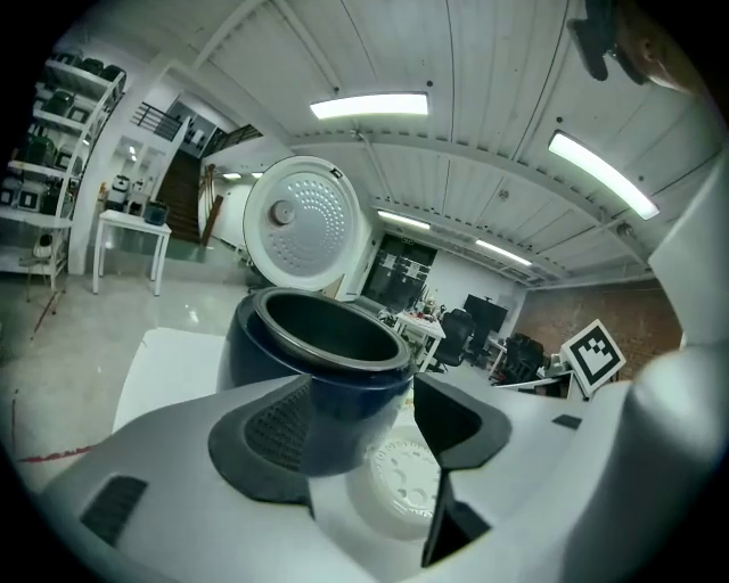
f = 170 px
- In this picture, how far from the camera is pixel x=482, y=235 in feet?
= 10
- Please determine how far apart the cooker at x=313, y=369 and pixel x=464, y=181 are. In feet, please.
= 10
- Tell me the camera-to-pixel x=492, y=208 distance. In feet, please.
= 8
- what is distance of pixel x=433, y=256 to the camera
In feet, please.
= 15
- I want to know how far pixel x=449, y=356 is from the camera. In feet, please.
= 7
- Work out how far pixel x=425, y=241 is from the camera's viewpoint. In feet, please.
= 15
